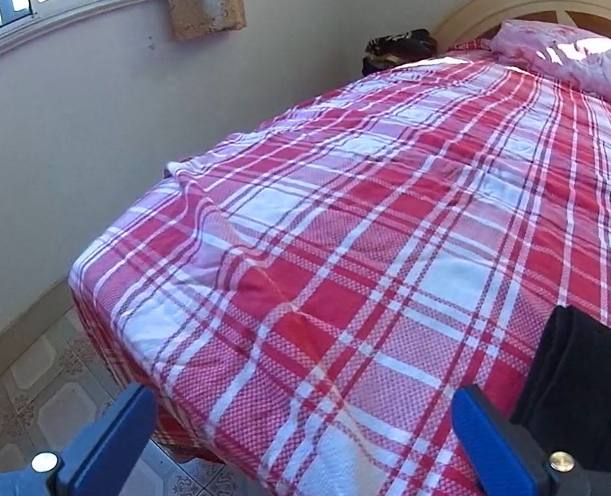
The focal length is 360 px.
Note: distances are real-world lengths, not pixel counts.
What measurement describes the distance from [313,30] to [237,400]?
1.795m

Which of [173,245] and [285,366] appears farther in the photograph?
[173,245]

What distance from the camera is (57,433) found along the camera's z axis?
69.3 cm

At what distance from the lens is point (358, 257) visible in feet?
0.844

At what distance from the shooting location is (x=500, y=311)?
213 millimetres

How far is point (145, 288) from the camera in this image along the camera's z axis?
0.257 meters

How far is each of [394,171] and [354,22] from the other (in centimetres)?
186.3

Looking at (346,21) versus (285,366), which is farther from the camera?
(346,21)

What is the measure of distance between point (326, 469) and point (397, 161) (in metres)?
0.313

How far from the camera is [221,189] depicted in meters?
0.348

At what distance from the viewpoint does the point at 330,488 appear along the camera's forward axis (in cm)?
14.1

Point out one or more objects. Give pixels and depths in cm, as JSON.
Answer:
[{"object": "plaid bed", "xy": [370, 238], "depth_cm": 27.1}]

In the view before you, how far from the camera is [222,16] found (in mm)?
943

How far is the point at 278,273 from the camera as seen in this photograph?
0.829 feet

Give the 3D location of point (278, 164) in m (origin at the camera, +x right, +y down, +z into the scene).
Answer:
(-0.028, -0.090, 0.376)

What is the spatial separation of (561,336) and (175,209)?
33.9cm

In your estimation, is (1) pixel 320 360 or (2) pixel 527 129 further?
(2) pixel 527 129

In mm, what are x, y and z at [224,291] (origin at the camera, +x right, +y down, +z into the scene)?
(-55, 29, 234)
